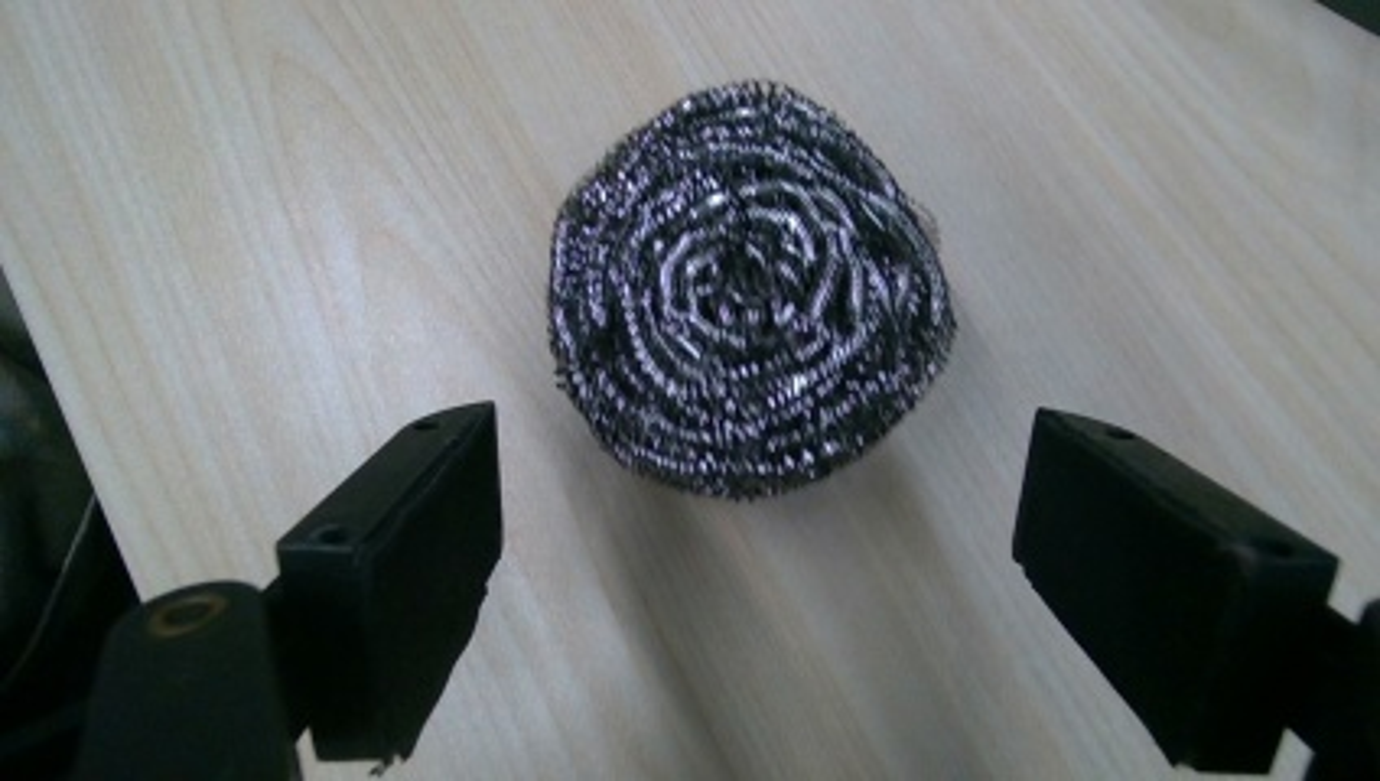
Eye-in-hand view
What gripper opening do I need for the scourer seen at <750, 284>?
54 mm.
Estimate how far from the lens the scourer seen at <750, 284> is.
94 mm.
